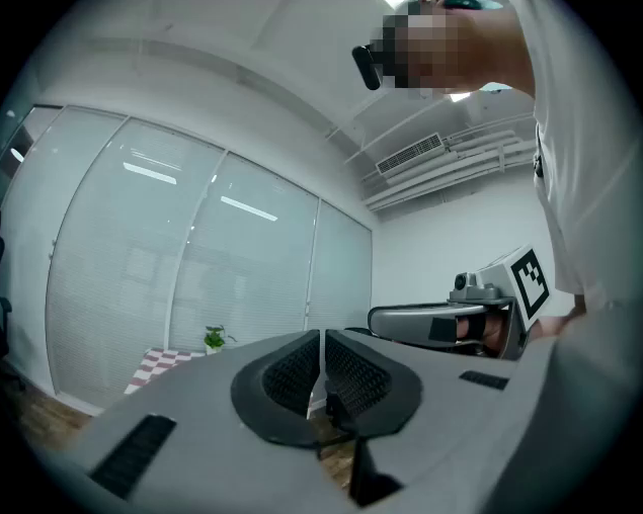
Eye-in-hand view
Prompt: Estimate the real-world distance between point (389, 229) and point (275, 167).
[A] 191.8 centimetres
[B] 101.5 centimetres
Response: [A]

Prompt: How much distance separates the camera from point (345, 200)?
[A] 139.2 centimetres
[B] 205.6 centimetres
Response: [B]

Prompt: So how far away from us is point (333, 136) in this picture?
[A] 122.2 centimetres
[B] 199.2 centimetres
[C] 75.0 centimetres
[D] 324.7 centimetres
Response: [B]

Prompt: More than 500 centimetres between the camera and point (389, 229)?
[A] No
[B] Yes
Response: [A]

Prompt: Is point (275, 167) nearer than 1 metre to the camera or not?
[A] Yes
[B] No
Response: [B]

